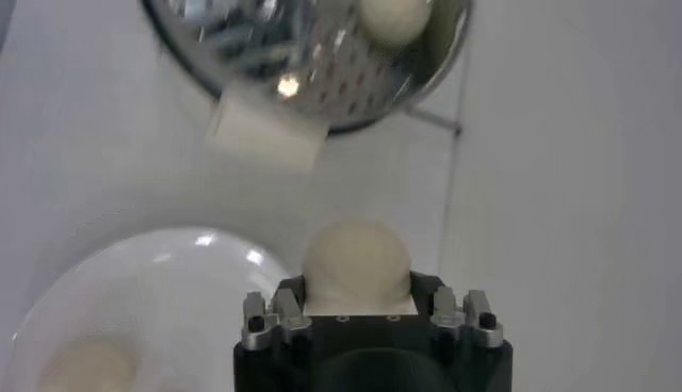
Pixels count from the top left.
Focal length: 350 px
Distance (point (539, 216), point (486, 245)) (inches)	4
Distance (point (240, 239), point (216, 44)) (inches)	9
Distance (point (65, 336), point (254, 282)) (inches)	8
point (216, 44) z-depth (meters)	0.30
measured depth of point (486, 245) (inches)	20
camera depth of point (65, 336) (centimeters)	37
